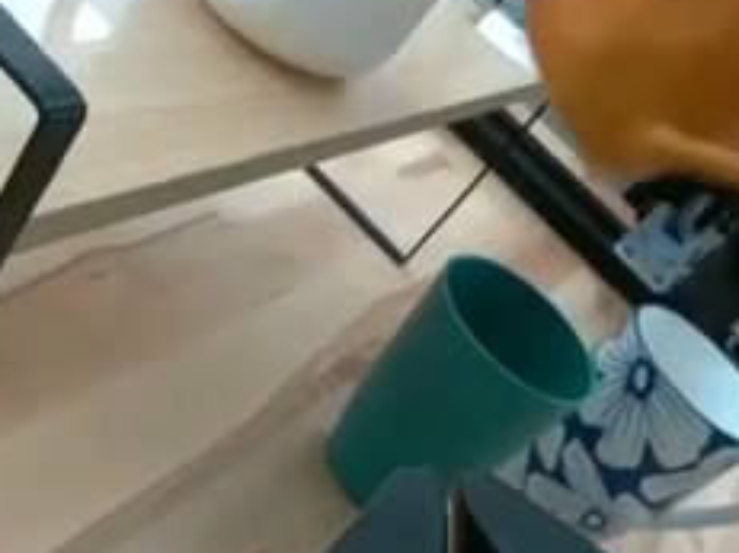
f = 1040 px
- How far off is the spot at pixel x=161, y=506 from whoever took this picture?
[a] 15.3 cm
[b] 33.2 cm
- [b]
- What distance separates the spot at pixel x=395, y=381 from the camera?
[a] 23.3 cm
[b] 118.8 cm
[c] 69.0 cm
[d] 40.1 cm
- [d]
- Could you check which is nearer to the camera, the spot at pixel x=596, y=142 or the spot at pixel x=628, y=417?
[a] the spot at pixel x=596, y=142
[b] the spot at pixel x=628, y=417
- [a]
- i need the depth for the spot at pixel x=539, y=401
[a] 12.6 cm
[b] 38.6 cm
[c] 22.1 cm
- [b]
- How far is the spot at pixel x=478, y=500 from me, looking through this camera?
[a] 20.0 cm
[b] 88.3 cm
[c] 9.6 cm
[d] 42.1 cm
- [c]
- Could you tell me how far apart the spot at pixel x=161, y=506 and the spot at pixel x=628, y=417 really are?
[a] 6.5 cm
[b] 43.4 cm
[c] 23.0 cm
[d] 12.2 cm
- [c]
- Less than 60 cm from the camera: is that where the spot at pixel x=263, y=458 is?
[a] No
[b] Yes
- [b]
